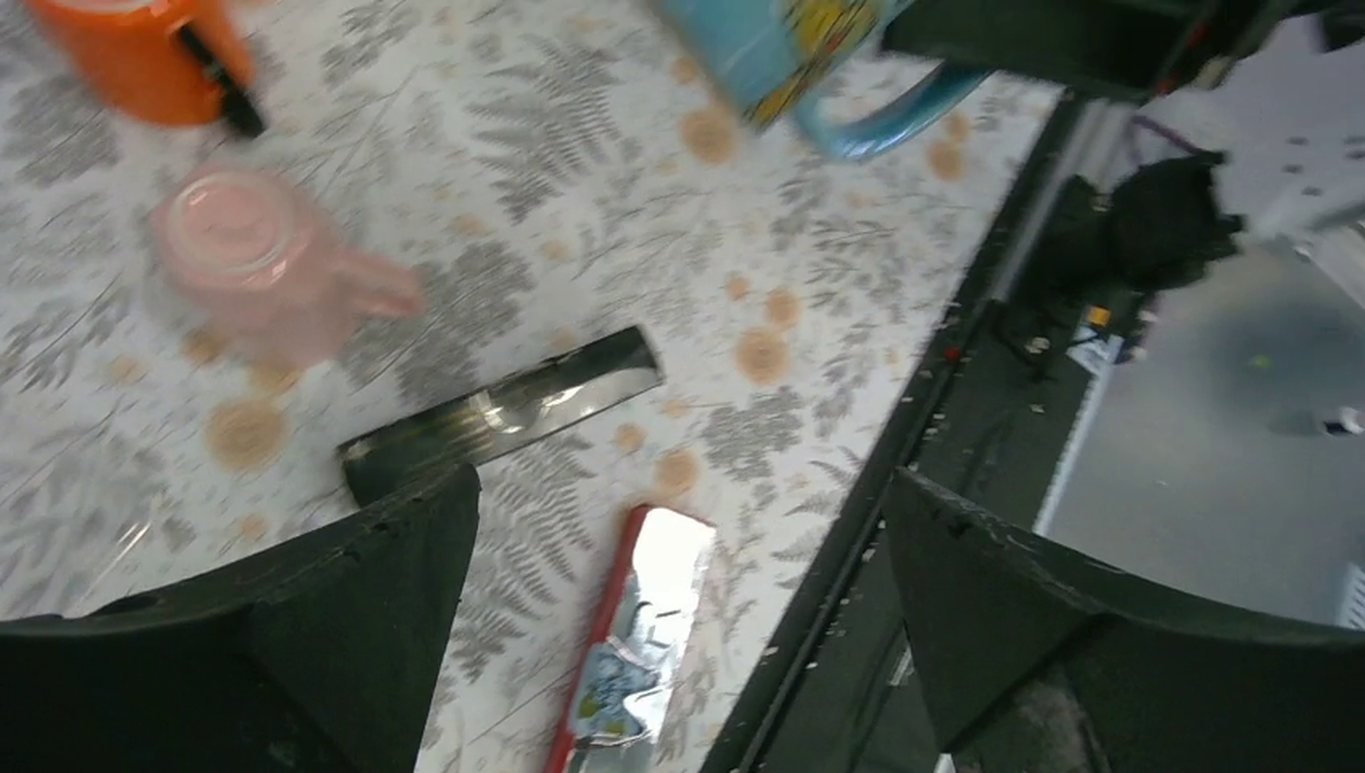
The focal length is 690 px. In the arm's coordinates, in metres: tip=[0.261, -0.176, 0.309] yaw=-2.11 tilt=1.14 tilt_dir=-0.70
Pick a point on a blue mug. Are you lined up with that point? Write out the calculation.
Blue mug: pixel (770, 44)
Going straight down, the gripper lands at: (526, 535)
Offset right in the picture ≈ 0.010 m
Offset up in the picture ≈ 0.087 m
Picture right, in the arm's axes = (cos(yaw), sin(yaw)) = (cos(-2.11), sin(-2.11)) = (-0.513, -0.858)
Picture up, in the arm's axes = (-sin(yaw), cos(yaw)) = (0.858, -0.513)
Move = offset right · picture right + offset up · picture up = 0.010 · (-0.513, -0.858) + 0.087 · (0.858, -0.513) = (0.070, -0.053) m
New position = tip + move = (0.261, -0.176) + (0.070, -0.053) = (0.331, -0.229) m
Distance to move = √(0.070² + (-0.053)²) = 0.088 m
Lined up (within 0.02 m)? 0.088 ≥ 0.02, so no
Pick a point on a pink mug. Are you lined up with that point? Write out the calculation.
Pink mug: pixel (287, 289)
Going straight down, the gripper lands at: (526, 535)
Offset right in the picture ≈ -0.125 m
Offset up in the picture ≈ 0.105 m
Picture right, in the arm's axes = (cos(yaw), sin(yaw)) = (cos(-2.11), sin(-2.11)) = (-0.513, -0.858)
Picture up, in the arm's axes = (-sin(yaw), cos(yaw)) = (0.858, -0.513)
Move = offset right · picture right + offset up · picture up = -0.125 · (-0.513, -0.858) + 0.105 · (0.858, -0.513) = (0.154, 0.053) m
New position = tip + move = (0.261, -0.176) + (0.154, 0.053) = (0.415, -0.123) m
Distance to move = √(0.154² + 0.053²) = 0.163 m
Lined up (within 0.02 m)? 0.163 ≥ 0.02, so no
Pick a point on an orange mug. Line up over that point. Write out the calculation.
Orange mug: pixel (158, 49)
Going straight down, the gripper lands at: (526, 535)
Offset right in the picture ≈ -0.204 m
Offset up in the picture ≈ 0.236 m
Picture right, in the arm's axes = (cos(yaw), sin(yaw)) = (cos(-2.11), sin(-2.11)) = (-0.513, -0.858)
Picture up, in the arm's axes = (-sin(yaw), cos(yaw)) = (0.858, -0.513)
Move = offset right · picture right + offset up · picture up = -0.204 · (-0.513, -0.858) + 0.236 · (0.858, -0.513) = (0.307, 0.054) m
New position = tip + move = (0.261, -0.176) + (0.307, 0.054) = (0.568, -0.122) m
Distance to move = √(0.307² + 0.054²) = 0.312 m
Already lined up (within 0.02 m)? 0.312 ≥ 0.02, so no
